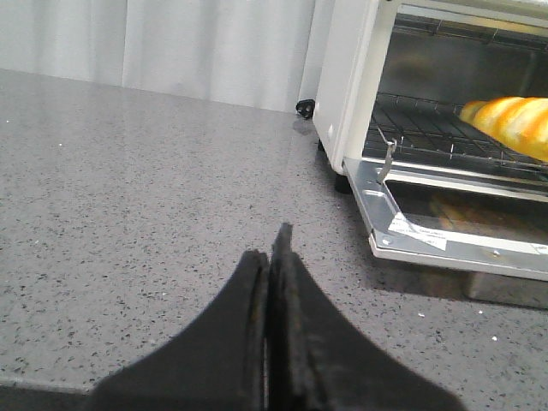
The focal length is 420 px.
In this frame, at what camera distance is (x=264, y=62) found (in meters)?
0.737

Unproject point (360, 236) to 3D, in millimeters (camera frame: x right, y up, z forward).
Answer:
(71, -42, 351)

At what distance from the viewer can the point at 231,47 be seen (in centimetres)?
72.6

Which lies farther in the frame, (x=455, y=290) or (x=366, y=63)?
(x=366, y=63)

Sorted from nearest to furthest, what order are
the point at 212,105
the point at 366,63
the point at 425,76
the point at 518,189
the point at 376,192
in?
the point at 376,192 → the point at 366,63 → the point at 518,189 → the point at 425,76 → the point at 212,105

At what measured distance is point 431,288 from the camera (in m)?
0.295

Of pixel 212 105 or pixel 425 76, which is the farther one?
pixel 212 105

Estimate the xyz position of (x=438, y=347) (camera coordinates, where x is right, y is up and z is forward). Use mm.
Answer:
(93, -91, 239)

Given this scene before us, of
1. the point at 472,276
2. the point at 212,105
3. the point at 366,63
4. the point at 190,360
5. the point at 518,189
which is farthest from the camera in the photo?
the point at 212,105

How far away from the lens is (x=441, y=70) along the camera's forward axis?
0.589 meters

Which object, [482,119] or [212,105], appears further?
[212,105]

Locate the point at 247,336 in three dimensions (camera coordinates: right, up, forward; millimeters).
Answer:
(-5, -26, 74)

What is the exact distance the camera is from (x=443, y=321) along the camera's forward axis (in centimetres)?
26.2

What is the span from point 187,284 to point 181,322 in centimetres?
3.4

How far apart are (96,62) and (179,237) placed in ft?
1.782

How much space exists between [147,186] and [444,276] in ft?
0.852

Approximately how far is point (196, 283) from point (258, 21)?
1.855 feet

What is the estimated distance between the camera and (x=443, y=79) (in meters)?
0.592

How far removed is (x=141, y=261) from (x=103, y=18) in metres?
0.574

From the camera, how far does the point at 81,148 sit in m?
0.445

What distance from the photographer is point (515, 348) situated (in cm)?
24.8

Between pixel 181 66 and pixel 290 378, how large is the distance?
72.5 centimetres

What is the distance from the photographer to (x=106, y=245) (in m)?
0.284
